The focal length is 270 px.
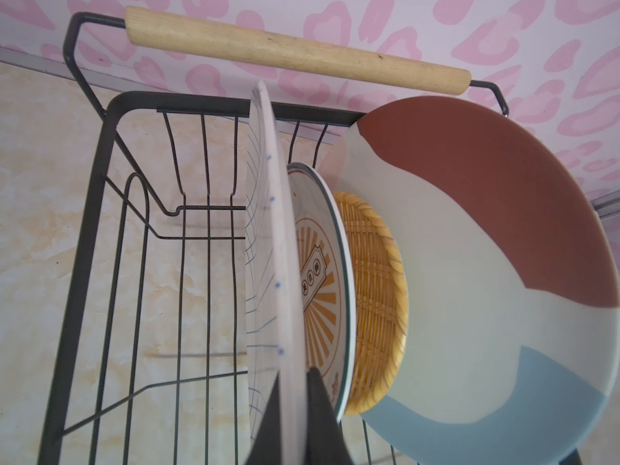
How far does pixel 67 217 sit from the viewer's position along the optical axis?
0.919ft

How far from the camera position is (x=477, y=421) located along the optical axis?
166 millimetres

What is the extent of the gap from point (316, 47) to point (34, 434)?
0.377 m

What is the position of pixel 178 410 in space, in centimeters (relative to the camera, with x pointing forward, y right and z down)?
(25.4, -13.0, 16.4)

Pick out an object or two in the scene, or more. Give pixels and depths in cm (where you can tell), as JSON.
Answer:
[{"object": "blue-gridded plate", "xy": [268, 249]}, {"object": "large colour-blocked plate", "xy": [461, 282], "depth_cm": 16.9}, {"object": "orange sunburst plate", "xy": [321, 273]}, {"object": "yellow woven-look plate", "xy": [375, 282], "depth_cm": 19.9}]

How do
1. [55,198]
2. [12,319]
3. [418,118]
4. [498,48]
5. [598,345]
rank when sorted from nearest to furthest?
[598,345]
[418,118]
[12,319]
[55,198]
[498,48]

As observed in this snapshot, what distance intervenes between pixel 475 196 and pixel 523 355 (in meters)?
0.083

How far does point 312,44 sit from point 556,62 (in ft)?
1.125

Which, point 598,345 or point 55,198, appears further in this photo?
point 55,198

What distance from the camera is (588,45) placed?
1.043ft

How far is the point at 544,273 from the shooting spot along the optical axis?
0.443ft

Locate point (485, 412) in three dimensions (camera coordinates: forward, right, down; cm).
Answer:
(16.2, 10.3, 9.9)

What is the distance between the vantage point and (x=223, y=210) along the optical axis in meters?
0.333

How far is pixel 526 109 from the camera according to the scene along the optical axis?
394mm

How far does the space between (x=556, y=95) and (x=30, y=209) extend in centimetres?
66.1

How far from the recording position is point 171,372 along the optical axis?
0.863 ft

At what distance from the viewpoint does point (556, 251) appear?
13.0 centimetres

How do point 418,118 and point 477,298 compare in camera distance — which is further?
point 418,118
